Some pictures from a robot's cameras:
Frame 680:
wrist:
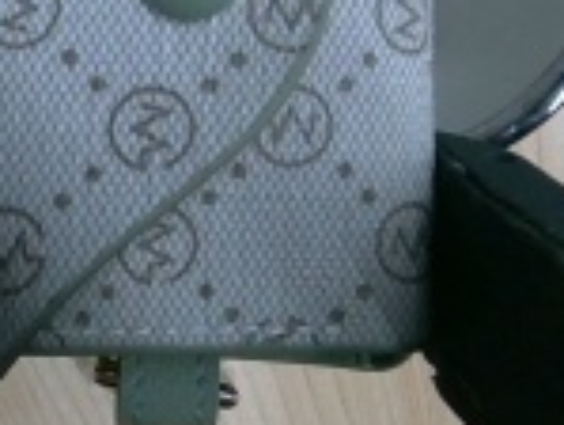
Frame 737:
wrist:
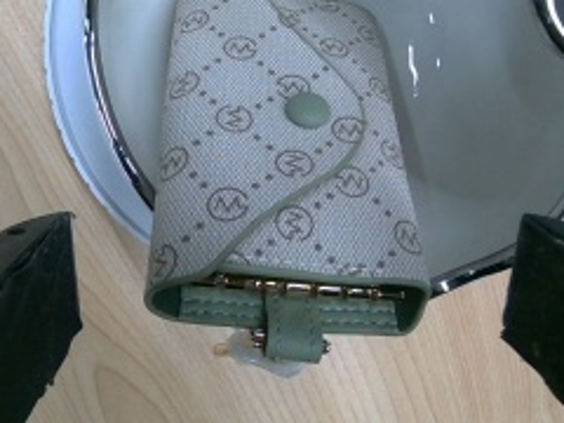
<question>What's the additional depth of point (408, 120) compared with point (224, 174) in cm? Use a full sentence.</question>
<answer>The difference in camera distance, point (408, 120) minus point (224, 174), is 4.9 centimetres.</answer>
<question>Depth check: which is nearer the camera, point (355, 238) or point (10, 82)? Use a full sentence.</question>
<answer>Between point (355, 238) and point (10, 82), the one more in the foreground is point (355, 238).</answer>
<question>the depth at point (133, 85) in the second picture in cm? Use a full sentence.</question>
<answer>Measured from the camera, point (133, 85) in the second picture is 12.6 centimetres away.</answer>
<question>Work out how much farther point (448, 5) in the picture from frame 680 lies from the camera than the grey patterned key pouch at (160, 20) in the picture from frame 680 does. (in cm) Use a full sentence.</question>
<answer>The extra depth of point (448, 5) in the picture from frame 680 over the grey patterned key pouch at (160, 20) in the picture from frame 680 is 6.0 centimetres.</answer>
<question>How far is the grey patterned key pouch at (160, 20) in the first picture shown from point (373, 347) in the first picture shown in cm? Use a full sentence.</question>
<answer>The grey patterned key pouch at (160, 20) in the first picture shown and point (373, 347) in the first picture shown are 4.0 centimetres apart.</answer>
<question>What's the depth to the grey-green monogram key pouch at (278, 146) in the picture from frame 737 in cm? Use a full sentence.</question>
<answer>Measured from the camera, the grey-green monogram key pouch at (278, 146) in the picture from frame 737 is 11.5 centimetres away.</answer>
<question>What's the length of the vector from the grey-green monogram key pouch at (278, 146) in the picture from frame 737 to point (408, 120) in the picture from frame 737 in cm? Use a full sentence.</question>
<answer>The estimated distance from point (408, 120) in the picture from frame 737 to the grey-green monogram key pouch at (278, 146) in the picture from frame 737 is 6.1 centimetres.</answer>
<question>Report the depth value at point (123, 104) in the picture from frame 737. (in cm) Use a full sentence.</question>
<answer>From where the picture was taken, point (123, 104) in the picture from frame 737 is about 12.1 centimetres away.</answer>
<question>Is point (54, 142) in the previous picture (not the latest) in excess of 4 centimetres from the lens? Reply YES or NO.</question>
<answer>YES</answer>
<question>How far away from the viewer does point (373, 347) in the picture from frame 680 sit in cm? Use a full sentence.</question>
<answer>The camera is separated from point (373, 347) in the picture from frame 680 by 9.1 centimetres.</answer>
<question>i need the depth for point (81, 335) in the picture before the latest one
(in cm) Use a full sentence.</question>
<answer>The estimated depth of point (81, 335) in the picture before the latest one from the camera is 8.2 centimetres.</answer>
